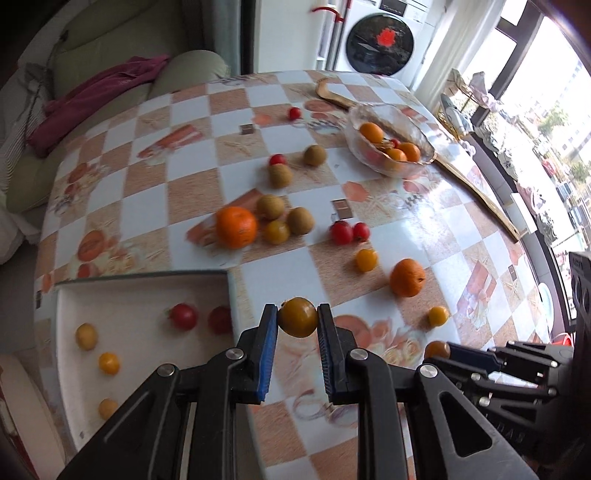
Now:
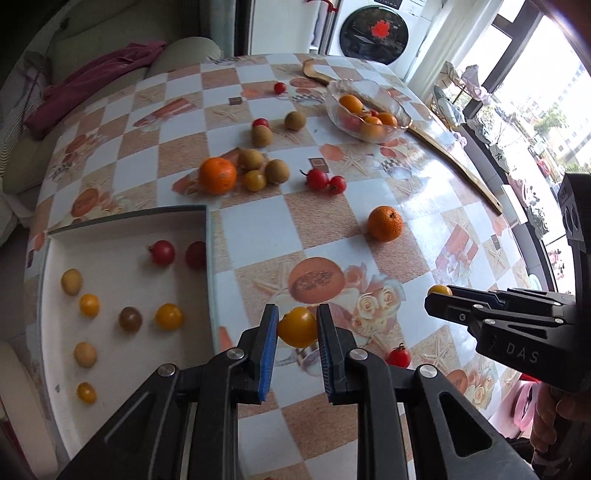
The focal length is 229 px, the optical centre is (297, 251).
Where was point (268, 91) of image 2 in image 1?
[282, 116]
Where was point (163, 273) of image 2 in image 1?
[185, 336]
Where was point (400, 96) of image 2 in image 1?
[417, 116]
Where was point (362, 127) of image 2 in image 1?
[386, 162]
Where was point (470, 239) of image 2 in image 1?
[489, 275]
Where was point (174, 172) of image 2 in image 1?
[186, 218]
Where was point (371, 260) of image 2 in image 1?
[396, 312]
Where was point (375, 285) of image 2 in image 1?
[400, 338]
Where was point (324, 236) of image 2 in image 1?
[351, 291]
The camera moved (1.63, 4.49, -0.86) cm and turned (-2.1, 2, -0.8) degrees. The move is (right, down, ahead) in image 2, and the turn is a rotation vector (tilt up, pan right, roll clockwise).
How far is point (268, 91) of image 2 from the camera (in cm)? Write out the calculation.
Match in image 1: (282, 116)
Lens distortion: too large to triangulate
Depth by eye ~ 29.8 cm
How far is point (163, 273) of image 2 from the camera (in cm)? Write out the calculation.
Match in image 1: (185, 336)
Lens distortion: too large to triangulate
Depth by eye ~ 17.7 cm
